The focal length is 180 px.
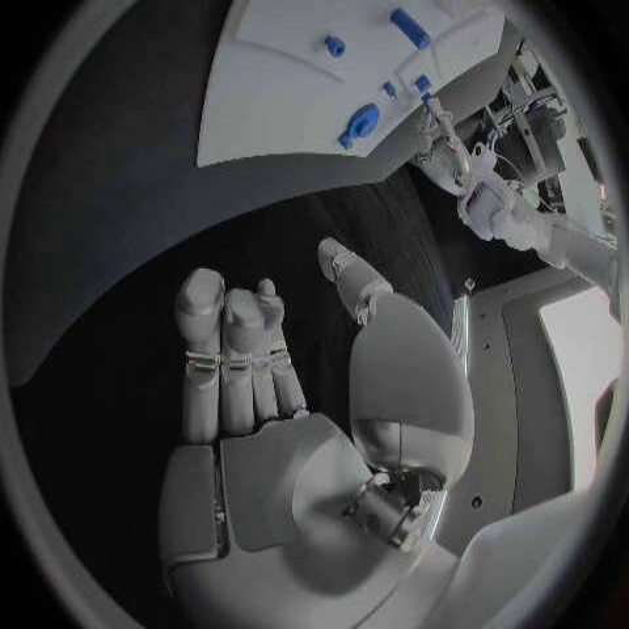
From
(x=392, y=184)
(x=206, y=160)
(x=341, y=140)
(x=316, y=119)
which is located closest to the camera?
(x=206, y=160)

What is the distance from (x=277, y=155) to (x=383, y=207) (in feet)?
4.43

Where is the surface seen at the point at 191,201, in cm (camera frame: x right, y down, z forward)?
(-14.9, -11.6, 17.8)

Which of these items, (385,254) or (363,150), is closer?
(363,150)

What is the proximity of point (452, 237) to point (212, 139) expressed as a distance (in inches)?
136.91

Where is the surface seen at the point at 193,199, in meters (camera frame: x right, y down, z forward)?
(-0.148, -0.117, 0.178)

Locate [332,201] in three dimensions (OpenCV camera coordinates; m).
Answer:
(0.127, -0.501, 0.894)

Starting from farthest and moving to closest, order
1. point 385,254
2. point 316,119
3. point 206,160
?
point 385,254
point 316,119
point 206,160

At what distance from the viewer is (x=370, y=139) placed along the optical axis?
0.30 meters

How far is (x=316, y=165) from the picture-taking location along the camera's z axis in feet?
1.01

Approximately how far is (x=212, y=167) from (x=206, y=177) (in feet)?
0.05

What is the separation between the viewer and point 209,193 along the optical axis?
190 mm

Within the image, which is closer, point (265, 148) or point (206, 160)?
point (206, 160)

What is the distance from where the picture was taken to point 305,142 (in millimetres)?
214

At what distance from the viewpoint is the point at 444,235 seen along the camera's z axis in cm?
235.4

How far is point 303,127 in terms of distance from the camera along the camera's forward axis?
0.18 meters

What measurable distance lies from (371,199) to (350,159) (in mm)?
971

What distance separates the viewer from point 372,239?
43.24 inches

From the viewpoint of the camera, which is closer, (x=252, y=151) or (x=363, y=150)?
(x=252, y=151)

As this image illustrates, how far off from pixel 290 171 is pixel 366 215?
38.47 inches

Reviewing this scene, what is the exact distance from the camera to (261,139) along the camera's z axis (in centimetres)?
16.4

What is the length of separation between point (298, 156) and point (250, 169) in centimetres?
8.7

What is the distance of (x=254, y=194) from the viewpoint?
27.0 cm
